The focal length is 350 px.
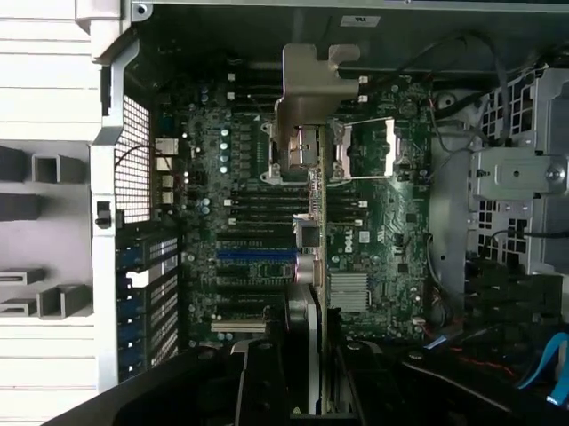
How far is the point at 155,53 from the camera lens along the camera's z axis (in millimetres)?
297

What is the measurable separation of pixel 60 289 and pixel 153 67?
0.28 meters

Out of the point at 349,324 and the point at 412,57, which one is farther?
the point at 349,324

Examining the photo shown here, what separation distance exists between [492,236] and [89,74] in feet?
1.64

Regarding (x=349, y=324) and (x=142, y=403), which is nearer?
(x=142, y=403)

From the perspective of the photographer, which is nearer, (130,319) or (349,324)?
(130,319)

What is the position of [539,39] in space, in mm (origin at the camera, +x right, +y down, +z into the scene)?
(233, -162, 315)

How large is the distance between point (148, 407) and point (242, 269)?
1.054ft

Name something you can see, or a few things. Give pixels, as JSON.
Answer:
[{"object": "gpu", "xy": [313, 222]}]

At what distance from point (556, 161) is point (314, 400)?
0.34 meters

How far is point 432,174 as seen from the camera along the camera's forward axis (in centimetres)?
40.6

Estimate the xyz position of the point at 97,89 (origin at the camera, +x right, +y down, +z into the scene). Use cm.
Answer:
(-22.0, -15.1, 40.9)

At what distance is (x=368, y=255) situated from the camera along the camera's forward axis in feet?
1.32

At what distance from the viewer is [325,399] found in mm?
123

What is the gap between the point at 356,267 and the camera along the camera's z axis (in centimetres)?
40.4

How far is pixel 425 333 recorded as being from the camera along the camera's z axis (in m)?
0.41

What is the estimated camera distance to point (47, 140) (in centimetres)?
41.0

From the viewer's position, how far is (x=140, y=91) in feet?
1.05
